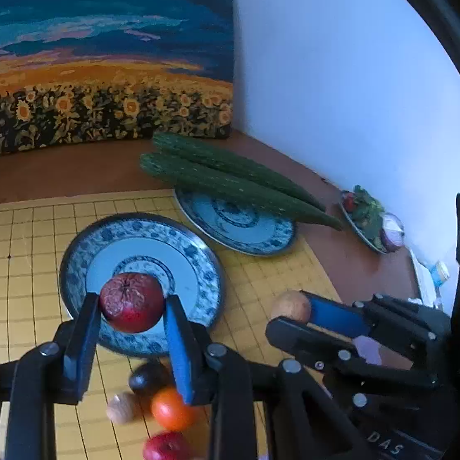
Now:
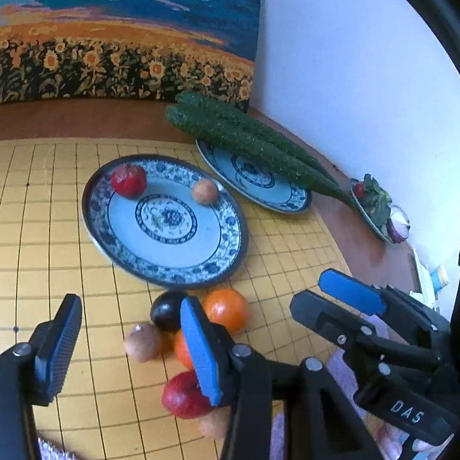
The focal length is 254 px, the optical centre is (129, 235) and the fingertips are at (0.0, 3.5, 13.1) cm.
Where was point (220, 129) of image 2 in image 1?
[196, 176]
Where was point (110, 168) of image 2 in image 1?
[86, 235]
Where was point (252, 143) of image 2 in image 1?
[231, 185]
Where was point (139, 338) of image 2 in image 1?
[117, 407]
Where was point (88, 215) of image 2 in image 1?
[66, 290]
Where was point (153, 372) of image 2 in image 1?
[135, 431]
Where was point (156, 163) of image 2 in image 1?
[132, 222]
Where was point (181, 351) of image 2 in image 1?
[156, 415]
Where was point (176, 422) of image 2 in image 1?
out of view
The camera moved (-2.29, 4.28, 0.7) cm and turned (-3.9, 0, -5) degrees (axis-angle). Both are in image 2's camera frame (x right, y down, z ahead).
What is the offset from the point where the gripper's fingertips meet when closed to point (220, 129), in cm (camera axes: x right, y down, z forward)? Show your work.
In image 1: (196, 176)
Lens distortion: too large to triangulate
Depth: about 25.9 cm
Right of the camera: about 10.4 cm
Down from the camera: about -12.1 cm
From the fingertips = (right, down, depth) - fingertips = (10.4, -12.1, 25.9) - (0.0, 3.5, 13.1) = (10.4, -15.6, 12.8) cm
Between the fingers? no
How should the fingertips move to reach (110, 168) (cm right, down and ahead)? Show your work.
In image 1: (86, 235)
Lens distortion: small
With the camera's turn undone = (86, 235) rotated by (3.9, 0, 5) degrees = (87, 214)
Parallax in y = 214 - 168 = 46 px
Pixels from centre = 214 - 235 = -21 px
Depth = (focal length * move down - pixels from centre * move ahead) / parallax = (254 * 4.28 - (-21) * 0.7) / 46 = (1087.12 - (-14.7)) / 46 = 1101.82 / 46 = 24.0 cm
Right of the camera: about -1.8 cm
Down from the camera: about -6.5 cm
From the fingertips = (right, down, depth) - fingertips = (-1.8, -6.5, 24.0) - (0.0, 3.5, 13.1) = (-1.8, -10.0, 10.9) cm
Between the fingers? no
